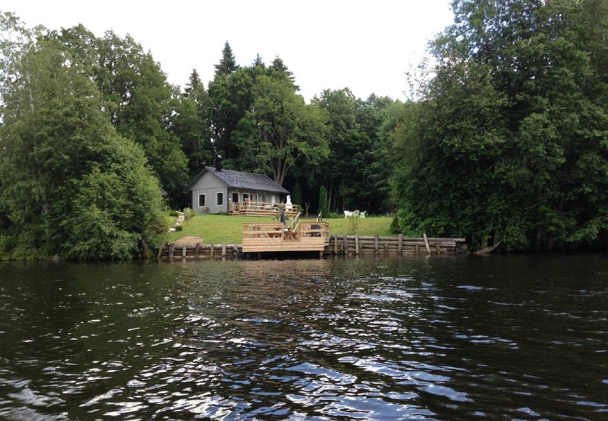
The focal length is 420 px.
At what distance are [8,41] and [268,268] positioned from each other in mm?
26860

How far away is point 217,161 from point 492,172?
30217 mm

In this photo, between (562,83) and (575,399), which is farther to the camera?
(562,83)

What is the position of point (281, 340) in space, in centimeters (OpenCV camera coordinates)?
(-42, 243, 778)

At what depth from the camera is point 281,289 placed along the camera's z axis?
13562mm

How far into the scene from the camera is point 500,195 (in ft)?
89.4

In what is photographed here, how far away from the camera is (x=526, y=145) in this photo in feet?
81.0

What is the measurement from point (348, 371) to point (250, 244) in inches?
810

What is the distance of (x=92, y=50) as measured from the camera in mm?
41094

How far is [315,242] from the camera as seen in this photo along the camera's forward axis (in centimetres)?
2655

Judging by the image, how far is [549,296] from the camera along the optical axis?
37.7ft

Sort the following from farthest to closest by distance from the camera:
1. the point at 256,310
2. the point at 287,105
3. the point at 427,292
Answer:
the point at 287,105 → the point at 427,292 → the point at 256,310

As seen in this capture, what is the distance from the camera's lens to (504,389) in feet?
17.7

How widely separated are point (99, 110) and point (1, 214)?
455 inches

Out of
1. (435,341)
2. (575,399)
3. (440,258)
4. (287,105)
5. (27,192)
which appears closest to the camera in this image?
(575,399)

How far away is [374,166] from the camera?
5400 cm

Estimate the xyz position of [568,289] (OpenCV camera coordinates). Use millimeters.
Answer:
(7940, 2376, 12500)

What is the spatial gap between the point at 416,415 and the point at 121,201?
25.5 meters

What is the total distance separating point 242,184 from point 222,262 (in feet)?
79.1

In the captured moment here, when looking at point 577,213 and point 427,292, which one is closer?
point 427,292

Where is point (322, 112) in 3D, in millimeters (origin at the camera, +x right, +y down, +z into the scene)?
(2617, -13947, 59094)

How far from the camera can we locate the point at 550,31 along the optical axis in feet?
86.3

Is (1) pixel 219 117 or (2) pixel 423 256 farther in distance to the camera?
(1) pixel 219 117
